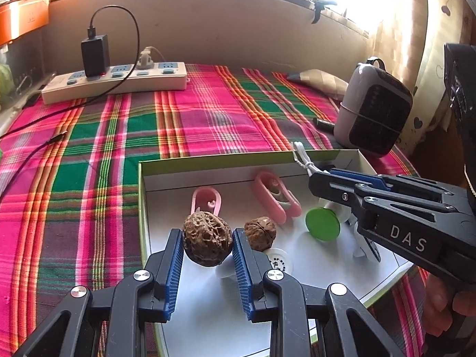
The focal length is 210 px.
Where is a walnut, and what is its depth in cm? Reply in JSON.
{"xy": [207, 236], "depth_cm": 10.3}
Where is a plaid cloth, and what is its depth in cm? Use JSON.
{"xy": [65, 228], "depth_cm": 14.3}
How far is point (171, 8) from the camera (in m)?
0.355
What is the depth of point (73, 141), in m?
0.210
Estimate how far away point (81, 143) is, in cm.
21.0
